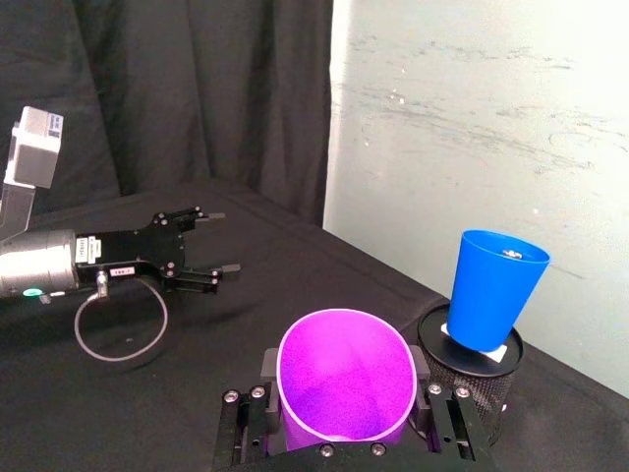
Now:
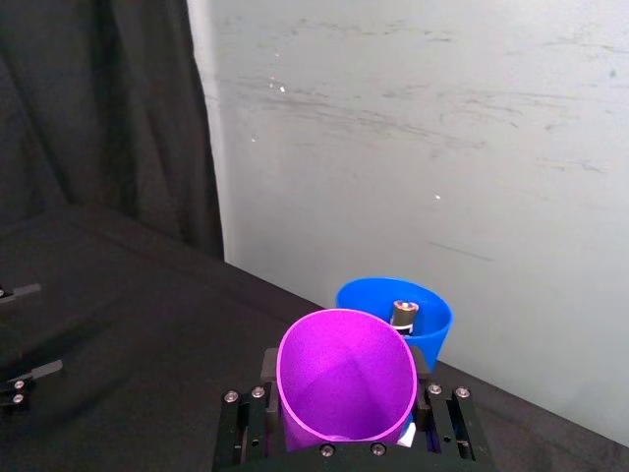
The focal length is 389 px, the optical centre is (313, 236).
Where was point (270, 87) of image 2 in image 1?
[391, 98]
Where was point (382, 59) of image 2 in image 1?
[501, 81]
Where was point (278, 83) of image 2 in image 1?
[399, 95]
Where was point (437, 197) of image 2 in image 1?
[536, 211]
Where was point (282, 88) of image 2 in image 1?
[402, 100]
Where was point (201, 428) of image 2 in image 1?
hidden
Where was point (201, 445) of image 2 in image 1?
hidden
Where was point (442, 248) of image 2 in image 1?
hidden
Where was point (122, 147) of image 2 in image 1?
[258, 136]
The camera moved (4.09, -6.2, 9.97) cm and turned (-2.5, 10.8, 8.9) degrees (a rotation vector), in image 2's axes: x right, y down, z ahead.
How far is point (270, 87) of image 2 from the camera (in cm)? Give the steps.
Match in image 1: (391, 98)
Lens distortion: small
Without the rotation = (391, 98) rotated by (2.5, -10.8, -8.9) degrees = (294, 76)
Shift in x = 294 − 270 = 24 px
Pixels from centre = 294 − 313 = -19 px
Depth = (focal length × move right − pixels from centre × move ahead) ÷ shift = (389 × 4.09 − (-19) × 9.97) ÷ 24 = (1591.01 − (-189.43)) ÷ 24 = 1780.44 ÷ 24 = 74.2 cm
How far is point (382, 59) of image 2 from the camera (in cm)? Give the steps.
Match in image 1: (501, 81)
Lens distortion: small
Without the rotation = (501, 81) rotated by (2.5, -10.8, -8.9) degrees = (395, 51)
Shift in x = 395 − 382 = 13 px
Pixels from centre = 395 − 313 = 82 px
Depth = (focal length × move right − pixels from centre × move ahead) ÷ shift = (389 × 4.09 − 82 × 9.97) ÷ 13 = (1591.01 − 817.54) ÷ 13 = 773.47 ÷ 13 = 59.5 cm
